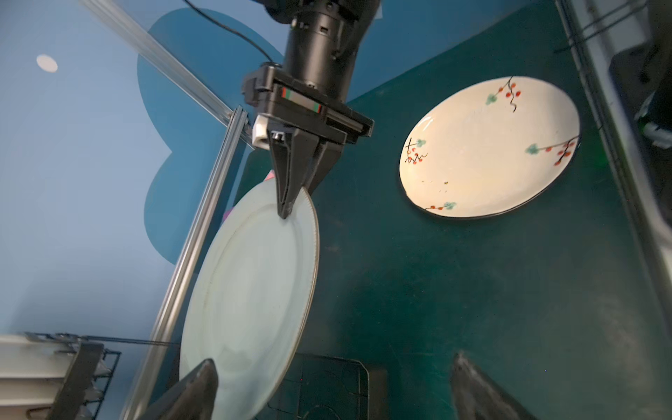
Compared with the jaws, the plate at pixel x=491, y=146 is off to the right.
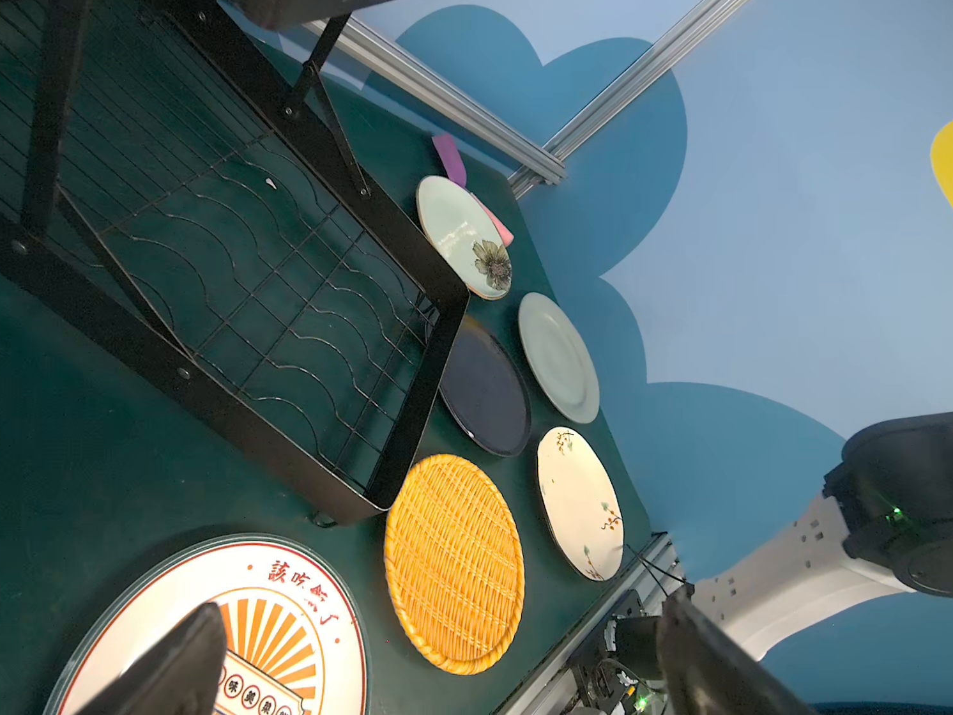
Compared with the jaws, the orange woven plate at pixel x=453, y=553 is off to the right.
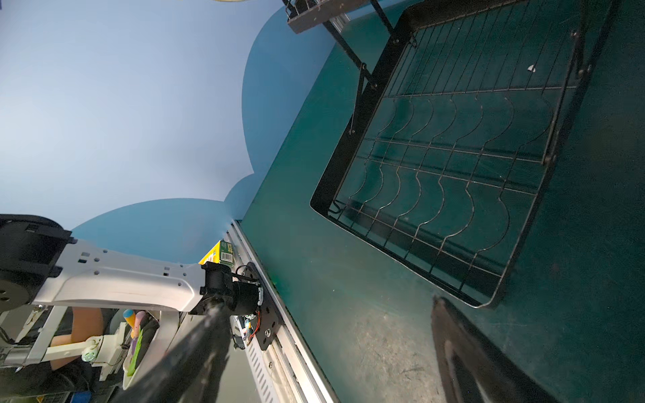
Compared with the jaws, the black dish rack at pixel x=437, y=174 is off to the right.
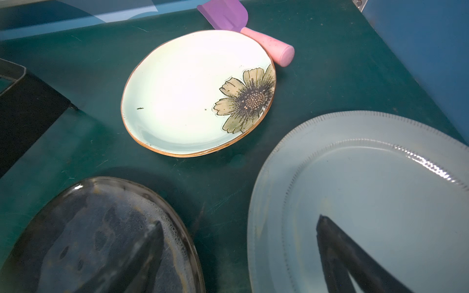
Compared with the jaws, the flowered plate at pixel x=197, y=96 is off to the left.
